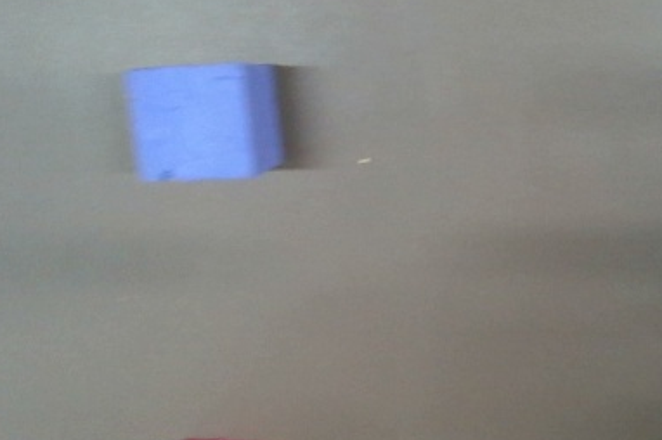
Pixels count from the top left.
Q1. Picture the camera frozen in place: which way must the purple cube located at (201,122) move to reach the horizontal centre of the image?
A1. Right

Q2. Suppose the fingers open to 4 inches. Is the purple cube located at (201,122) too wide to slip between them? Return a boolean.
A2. False

